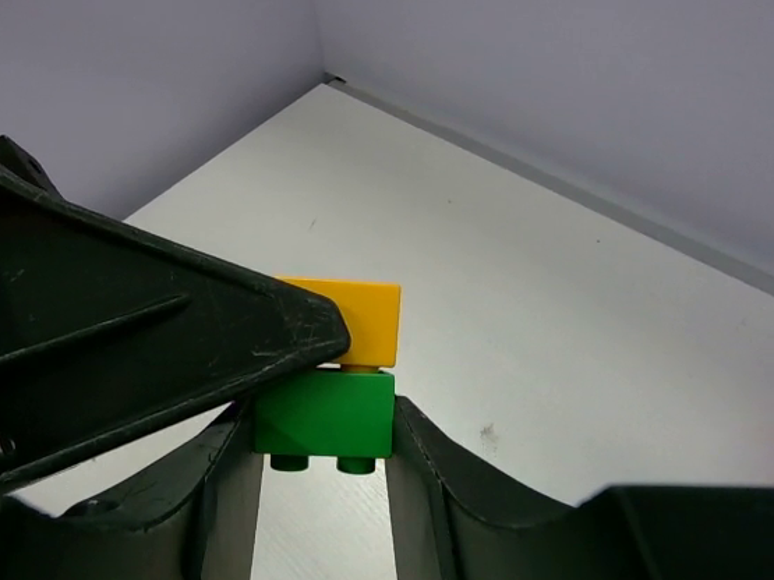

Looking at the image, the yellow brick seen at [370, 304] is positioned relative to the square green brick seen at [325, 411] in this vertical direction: up.
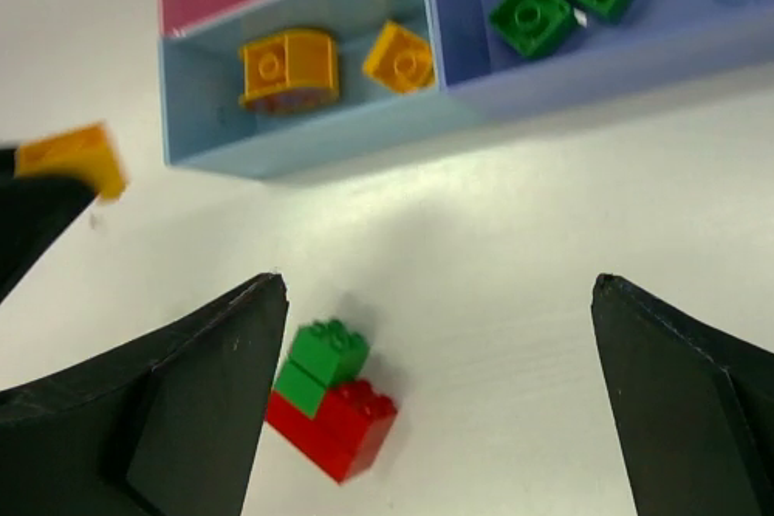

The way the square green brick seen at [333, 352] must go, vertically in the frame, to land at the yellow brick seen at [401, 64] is up.
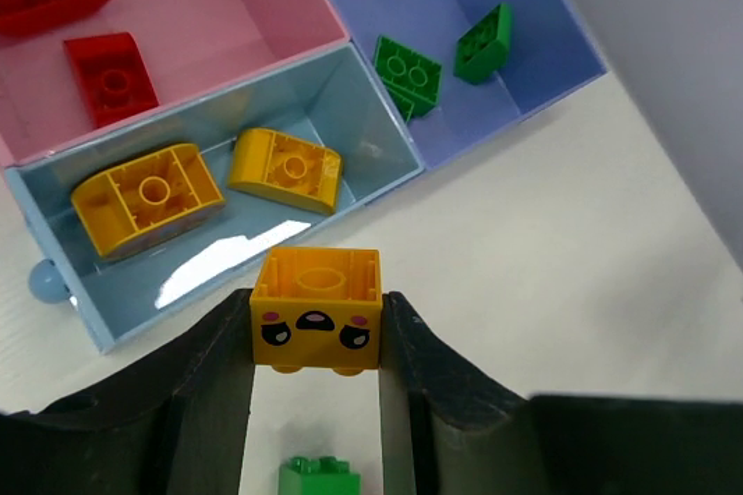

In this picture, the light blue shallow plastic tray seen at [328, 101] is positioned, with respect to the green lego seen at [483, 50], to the left.
